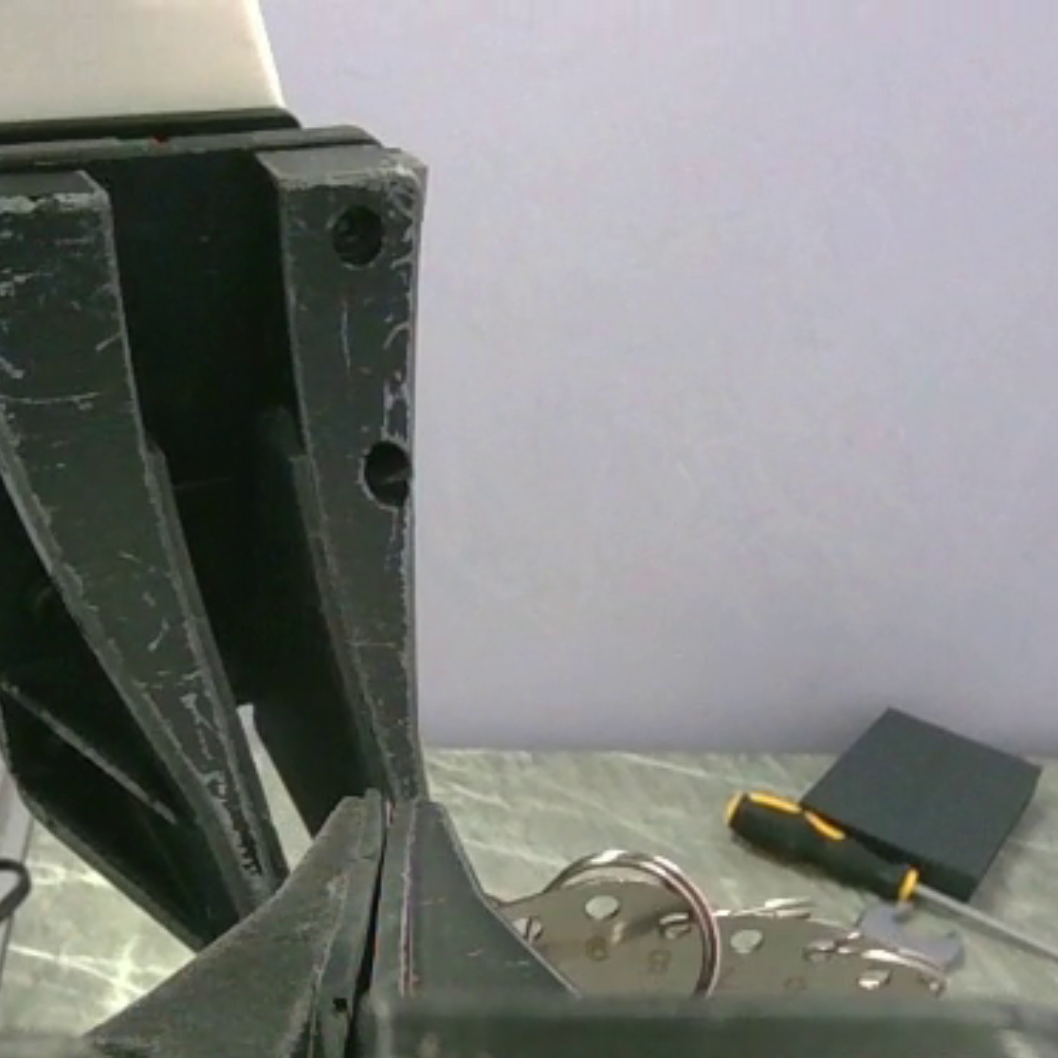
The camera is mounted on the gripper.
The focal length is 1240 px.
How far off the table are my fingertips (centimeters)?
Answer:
About 28.9 cm
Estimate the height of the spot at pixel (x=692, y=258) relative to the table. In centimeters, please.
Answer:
About 28.7 cm
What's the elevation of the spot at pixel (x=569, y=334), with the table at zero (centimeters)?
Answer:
About 24.3 cm
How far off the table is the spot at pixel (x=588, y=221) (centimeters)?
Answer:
About 30.0 cm
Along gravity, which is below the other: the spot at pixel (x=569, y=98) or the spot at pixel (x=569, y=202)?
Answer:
The spot at pixel (x=569, y=202)
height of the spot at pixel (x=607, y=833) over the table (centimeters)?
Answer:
About 0.0 cm
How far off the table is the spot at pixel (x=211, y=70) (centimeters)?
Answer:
About 36.7 cm
